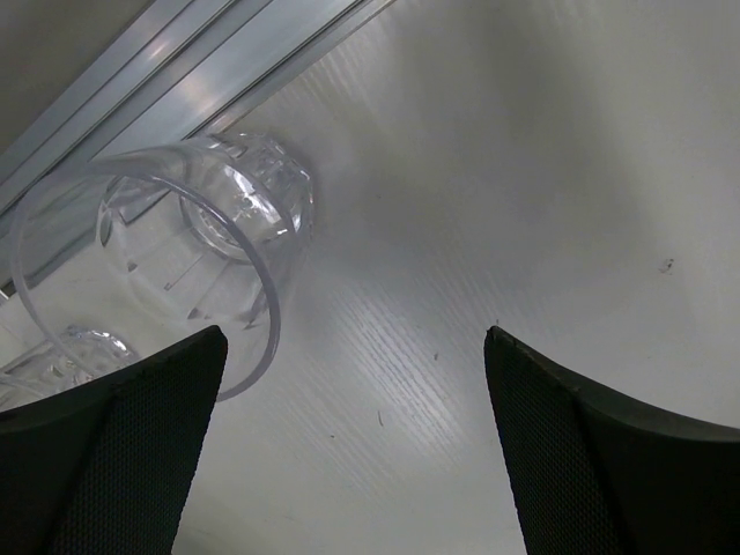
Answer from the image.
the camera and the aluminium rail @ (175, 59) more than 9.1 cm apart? Yes.
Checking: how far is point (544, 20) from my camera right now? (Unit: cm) Point (544, 20) sits about 16.5 cm away.
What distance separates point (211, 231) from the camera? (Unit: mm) Its depth is about 224 mm.
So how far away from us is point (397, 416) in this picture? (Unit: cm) Point (397, 416) sits about 26.7 cm away.
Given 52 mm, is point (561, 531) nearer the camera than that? No.
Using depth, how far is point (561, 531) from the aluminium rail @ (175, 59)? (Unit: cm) About 21.1 cm apart.
